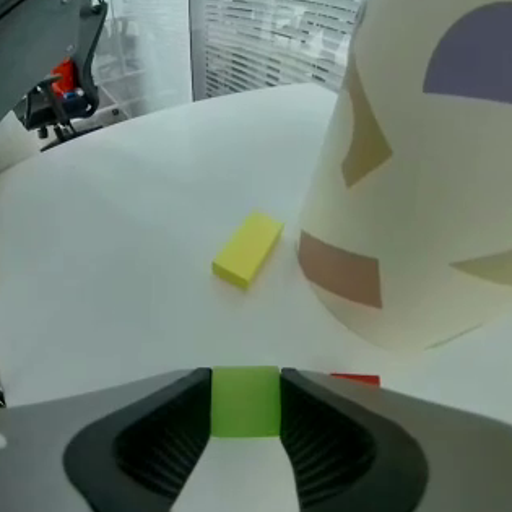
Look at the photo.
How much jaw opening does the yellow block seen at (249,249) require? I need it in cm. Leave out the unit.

3.0

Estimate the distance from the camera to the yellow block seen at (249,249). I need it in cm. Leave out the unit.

17.5

